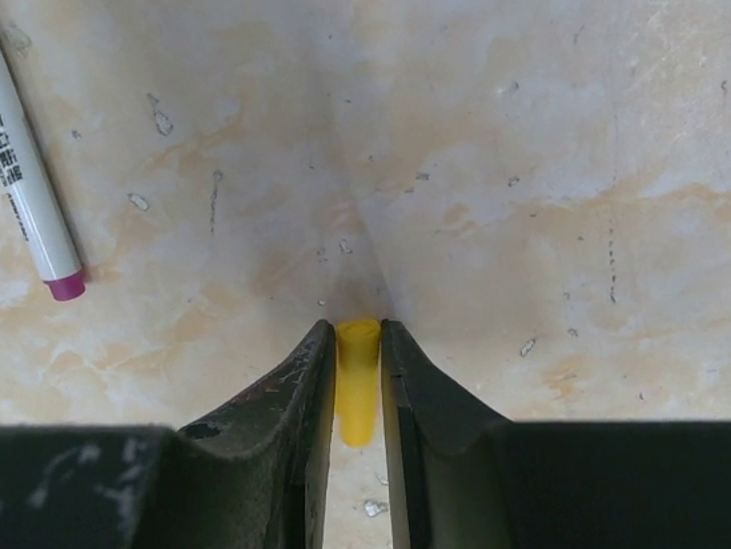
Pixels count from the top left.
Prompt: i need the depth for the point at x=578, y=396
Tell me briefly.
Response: 152 mm.

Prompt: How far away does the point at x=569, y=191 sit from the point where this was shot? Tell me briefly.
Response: Maybe 126 mm.

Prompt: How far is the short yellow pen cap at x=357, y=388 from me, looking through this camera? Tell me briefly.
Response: Estimated at 153 mm.

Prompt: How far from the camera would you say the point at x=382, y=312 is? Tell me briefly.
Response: Estimated at 149 mm.

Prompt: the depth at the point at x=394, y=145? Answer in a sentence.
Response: It's 127 mm away.

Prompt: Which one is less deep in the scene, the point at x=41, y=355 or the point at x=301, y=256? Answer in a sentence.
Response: I'd say the point at x=301, y=256.

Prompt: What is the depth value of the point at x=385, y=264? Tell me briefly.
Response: Roughly 142 mm from the viewpoint.

